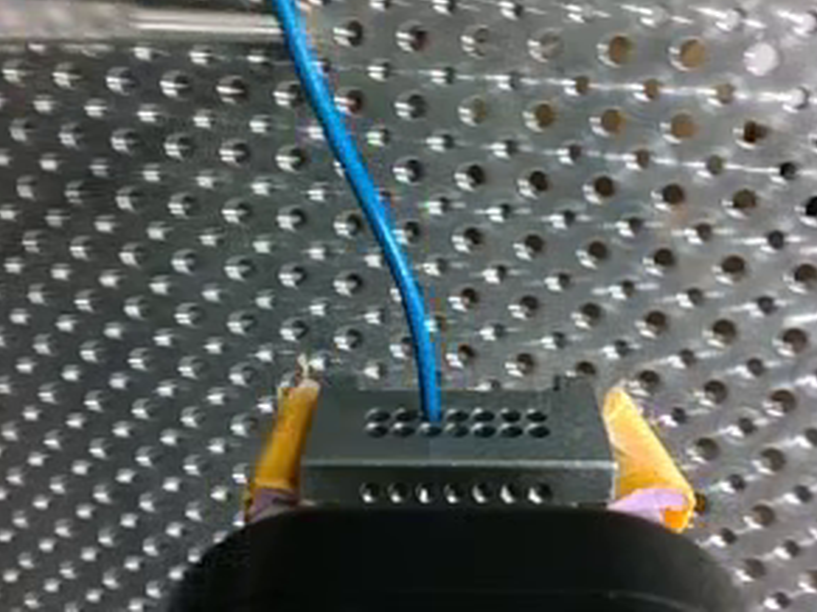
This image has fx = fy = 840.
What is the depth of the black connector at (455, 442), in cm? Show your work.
Actual size ≈ 3.9 cm
Edges: (307, 442), (607, 442)
Size in pixels = 607 - 307 = 300 px
Depth = focal length * actual size / size in pixels = 840 * 3.9 / 300 = 10.9 cm
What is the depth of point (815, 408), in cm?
25.9
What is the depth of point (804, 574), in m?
0.276
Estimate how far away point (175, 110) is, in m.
0.280
